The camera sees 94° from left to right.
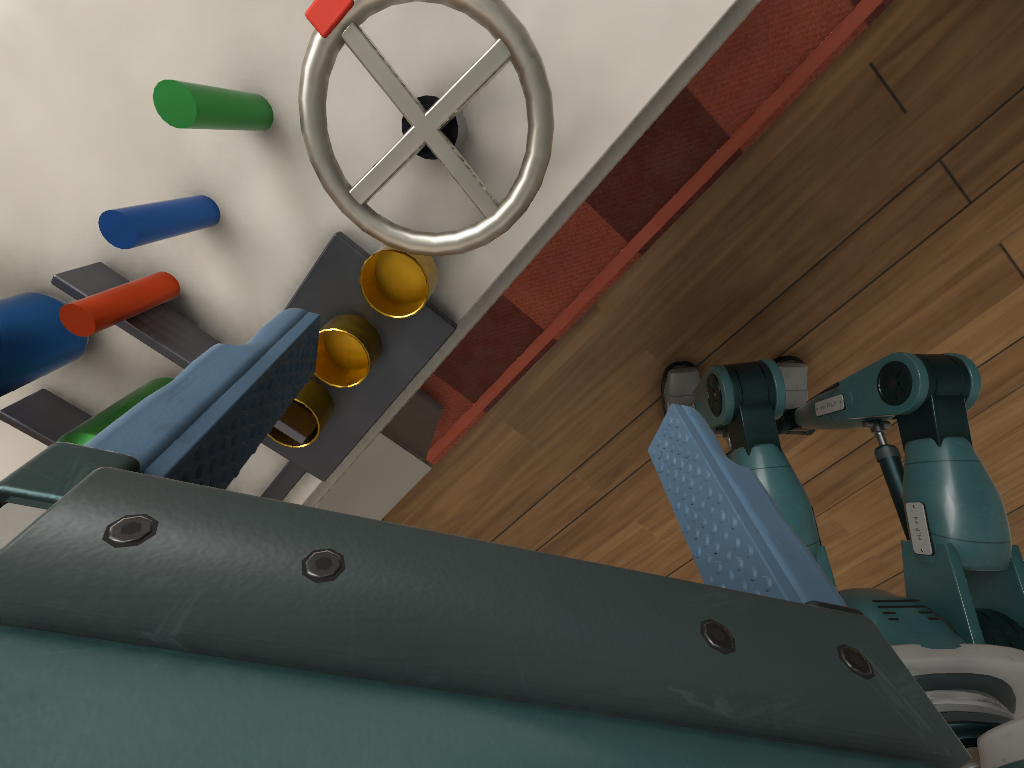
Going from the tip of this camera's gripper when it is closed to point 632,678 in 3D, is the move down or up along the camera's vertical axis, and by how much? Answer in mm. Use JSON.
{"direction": "down", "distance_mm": 32}

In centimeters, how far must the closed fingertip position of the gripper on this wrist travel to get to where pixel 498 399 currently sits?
113.4

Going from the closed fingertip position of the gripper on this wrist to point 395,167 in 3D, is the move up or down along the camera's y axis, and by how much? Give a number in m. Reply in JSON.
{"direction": "up", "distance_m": 0.136}

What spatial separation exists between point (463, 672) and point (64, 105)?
501mm

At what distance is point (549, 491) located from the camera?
1442 mm

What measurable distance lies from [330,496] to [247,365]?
108.9cm

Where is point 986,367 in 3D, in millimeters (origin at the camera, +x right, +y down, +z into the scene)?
(1191, -41, 1209)

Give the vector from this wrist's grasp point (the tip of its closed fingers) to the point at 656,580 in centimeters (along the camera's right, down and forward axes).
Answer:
(2.5, 2.7, -8.5)

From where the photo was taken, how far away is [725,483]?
12.2cm

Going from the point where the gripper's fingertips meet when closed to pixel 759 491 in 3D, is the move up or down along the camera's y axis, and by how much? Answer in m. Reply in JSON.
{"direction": "down", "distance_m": 0.026}

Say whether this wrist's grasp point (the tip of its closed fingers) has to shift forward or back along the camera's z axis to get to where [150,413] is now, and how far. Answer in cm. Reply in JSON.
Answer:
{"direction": "back", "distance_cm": 6.7}

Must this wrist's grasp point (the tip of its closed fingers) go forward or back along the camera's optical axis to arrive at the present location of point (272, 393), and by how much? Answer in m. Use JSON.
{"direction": "back", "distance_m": 0.038}

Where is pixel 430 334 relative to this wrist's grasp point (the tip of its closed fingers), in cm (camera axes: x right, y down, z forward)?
(-6.4, -4.3, 25.5)

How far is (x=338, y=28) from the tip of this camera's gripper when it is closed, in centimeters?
24.8

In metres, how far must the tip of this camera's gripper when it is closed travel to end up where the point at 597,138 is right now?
0.273

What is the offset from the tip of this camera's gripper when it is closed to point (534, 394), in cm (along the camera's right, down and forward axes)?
(6.5, 2.7, 114.2)

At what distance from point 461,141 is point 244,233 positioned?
7.73 inches

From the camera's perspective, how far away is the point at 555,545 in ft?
5.051

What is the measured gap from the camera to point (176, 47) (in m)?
0.334

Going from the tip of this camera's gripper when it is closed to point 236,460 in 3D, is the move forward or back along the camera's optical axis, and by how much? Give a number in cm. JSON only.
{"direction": "back", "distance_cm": 5.1}
